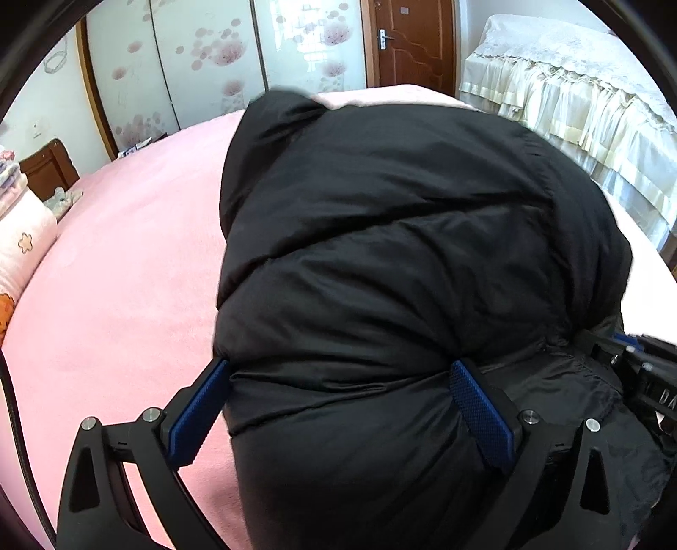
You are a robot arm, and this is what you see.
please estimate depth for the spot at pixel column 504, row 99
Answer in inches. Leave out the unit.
32.8

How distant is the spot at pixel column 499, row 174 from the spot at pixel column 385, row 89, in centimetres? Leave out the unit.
108.8

